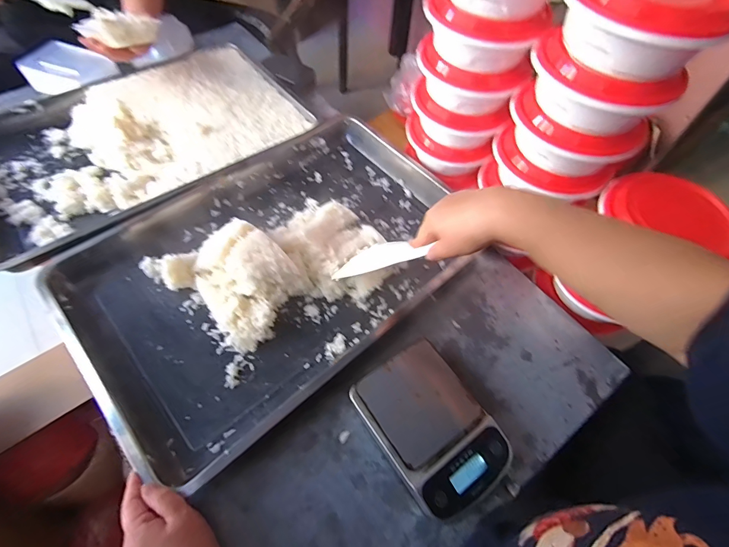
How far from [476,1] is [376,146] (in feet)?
1.00

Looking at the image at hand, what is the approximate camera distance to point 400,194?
71.1 centimetres

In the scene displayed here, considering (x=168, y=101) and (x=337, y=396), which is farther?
(x=168, y=101)

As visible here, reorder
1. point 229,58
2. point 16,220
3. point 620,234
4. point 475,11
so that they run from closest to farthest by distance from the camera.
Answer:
point 620,234 < point 475,11 < point 16,220 < point 229,58

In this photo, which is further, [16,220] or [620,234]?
[16,220]

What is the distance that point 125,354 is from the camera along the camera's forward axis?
51.9 centimetres

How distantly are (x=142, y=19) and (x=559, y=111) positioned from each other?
27.30 inches

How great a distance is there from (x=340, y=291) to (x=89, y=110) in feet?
2.10

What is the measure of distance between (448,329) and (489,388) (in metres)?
0.10

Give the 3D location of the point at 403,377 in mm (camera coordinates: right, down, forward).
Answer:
(50, 135, 493)

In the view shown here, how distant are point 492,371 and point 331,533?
0.29 m

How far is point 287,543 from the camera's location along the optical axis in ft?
1.42

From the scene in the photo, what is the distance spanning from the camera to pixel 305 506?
1.485ft

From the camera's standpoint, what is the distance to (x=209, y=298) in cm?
54.5

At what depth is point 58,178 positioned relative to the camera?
0.67 metres

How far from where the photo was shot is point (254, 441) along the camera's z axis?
1.456ft

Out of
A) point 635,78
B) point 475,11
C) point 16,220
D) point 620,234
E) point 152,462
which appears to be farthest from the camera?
point 16,220

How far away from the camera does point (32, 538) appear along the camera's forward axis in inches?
26.37

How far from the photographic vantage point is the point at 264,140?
0.72m

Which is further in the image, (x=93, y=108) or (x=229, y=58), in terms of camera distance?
(x=229, y=58)

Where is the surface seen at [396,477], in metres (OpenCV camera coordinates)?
(0.040, 0.256, 0.477)

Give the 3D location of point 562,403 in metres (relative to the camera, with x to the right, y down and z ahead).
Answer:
(0.276, 0.181, 0.530)

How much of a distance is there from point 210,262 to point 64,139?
0.47 m
